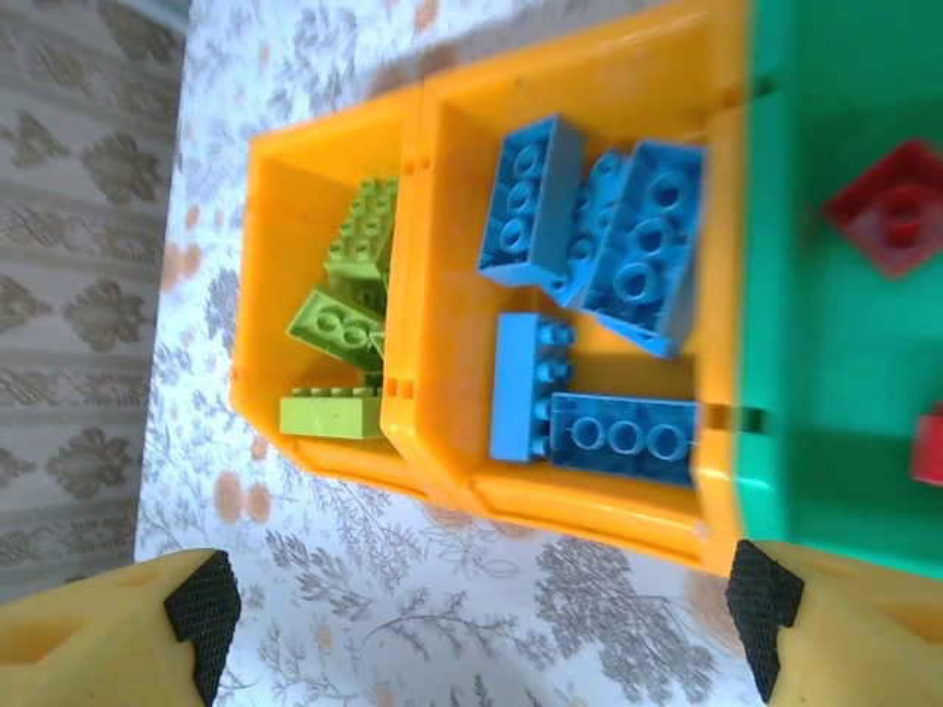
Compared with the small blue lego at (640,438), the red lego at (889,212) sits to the right in the photo.
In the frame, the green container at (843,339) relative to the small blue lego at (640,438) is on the right.
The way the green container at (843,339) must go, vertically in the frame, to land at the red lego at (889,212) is up.
